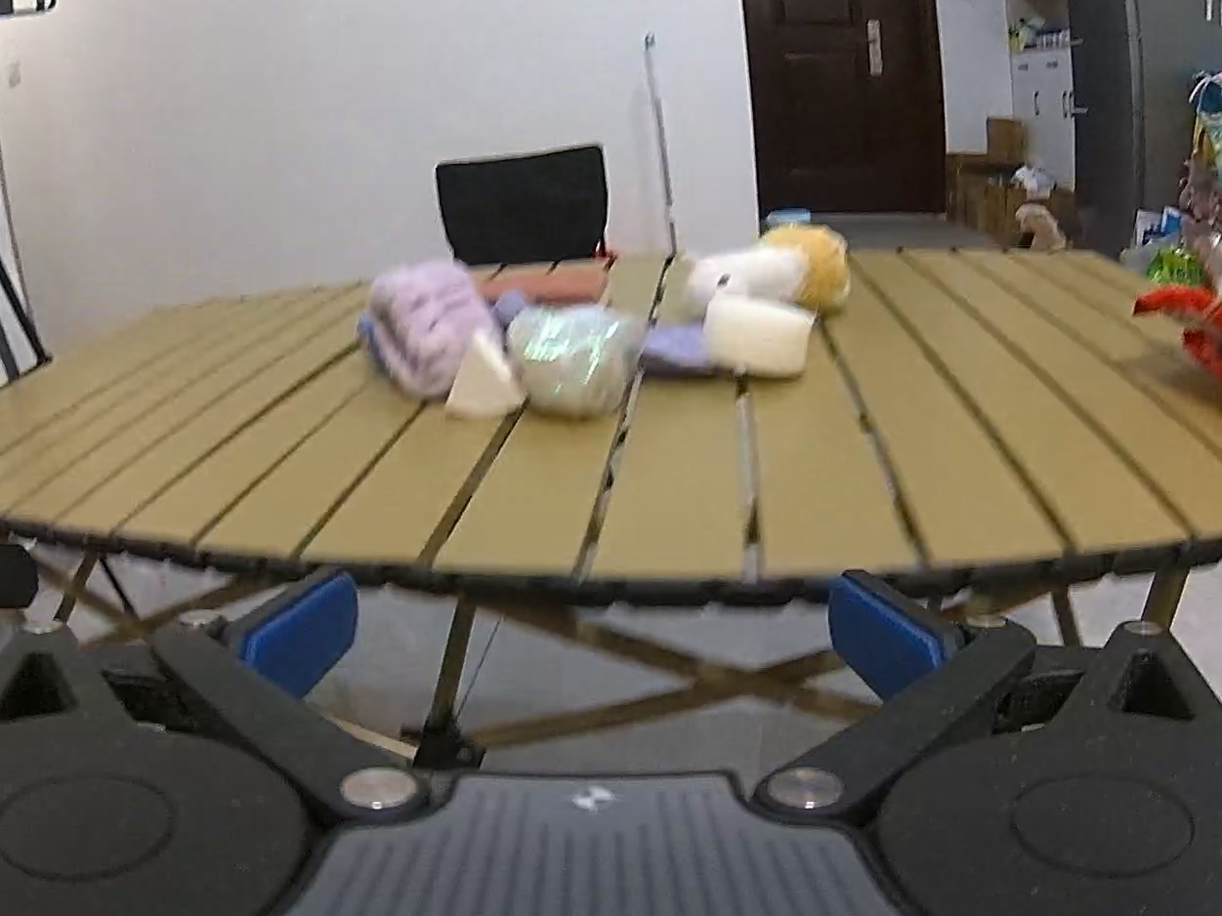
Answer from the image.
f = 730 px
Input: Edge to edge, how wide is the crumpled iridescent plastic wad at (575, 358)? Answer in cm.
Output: Approximately 6.5 cm.
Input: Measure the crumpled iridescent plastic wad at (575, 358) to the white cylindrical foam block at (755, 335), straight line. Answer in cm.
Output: Somewhere around 10.1 cm.
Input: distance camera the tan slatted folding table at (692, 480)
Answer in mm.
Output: It's 299 mm away.
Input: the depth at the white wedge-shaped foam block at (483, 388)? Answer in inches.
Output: Its depth is about 15.0 in.
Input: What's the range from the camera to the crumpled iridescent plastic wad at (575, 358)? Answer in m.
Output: The crumpled iridescent plastic wad at (575, 358) sits about 0.351 m away.
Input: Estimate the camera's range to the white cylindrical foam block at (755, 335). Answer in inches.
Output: 15.0 in.
